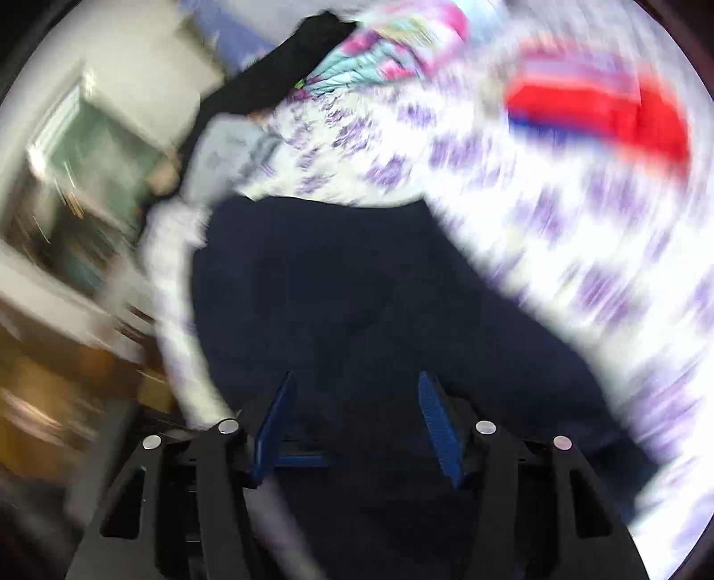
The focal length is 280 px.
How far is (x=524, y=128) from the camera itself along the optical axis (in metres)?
0.199

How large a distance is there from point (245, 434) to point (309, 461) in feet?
0.359

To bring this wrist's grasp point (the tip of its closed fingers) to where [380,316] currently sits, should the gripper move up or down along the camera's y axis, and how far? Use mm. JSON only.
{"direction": "up", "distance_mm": 27}

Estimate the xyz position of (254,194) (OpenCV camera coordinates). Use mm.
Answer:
(-166, -174, 390)

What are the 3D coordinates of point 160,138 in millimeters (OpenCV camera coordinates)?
(-1180, -986, 1089)

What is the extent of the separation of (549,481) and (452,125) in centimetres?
31.8

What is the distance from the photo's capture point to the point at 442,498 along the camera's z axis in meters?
0.127

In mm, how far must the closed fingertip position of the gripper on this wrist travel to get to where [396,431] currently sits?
57

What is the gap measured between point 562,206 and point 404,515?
0.803ft

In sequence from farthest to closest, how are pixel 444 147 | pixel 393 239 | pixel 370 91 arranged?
1. pixel 370 91
2. pixel 444 147
3. pixel 393 239

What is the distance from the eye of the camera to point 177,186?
0.670 meters

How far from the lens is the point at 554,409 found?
0.117 meters

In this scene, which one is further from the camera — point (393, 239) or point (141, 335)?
point (141, 335)

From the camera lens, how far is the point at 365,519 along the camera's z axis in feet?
0.455

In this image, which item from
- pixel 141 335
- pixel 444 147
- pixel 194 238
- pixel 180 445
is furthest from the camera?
pixel 141 335

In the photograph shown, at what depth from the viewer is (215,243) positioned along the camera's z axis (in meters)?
0.325

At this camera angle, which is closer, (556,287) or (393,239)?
(556,287)

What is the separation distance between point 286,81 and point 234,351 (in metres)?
0.616

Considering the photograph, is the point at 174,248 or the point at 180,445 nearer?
the point at 180,445

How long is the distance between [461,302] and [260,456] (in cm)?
14.9

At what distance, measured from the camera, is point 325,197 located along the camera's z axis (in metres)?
0.284

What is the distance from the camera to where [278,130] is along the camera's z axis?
0.483 metres

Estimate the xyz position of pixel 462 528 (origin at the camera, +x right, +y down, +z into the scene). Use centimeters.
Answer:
(6.0, 13.0, 11.0)

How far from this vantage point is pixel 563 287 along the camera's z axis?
142 millimetres

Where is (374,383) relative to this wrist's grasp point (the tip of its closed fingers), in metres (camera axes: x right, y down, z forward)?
(0.009, 0.016, 0.049)

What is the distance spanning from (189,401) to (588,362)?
1.248 feet

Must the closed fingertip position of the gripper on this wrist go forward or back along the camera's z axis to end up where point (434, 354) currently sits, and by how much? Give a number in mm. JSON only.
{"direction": "forward", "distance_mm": 38}
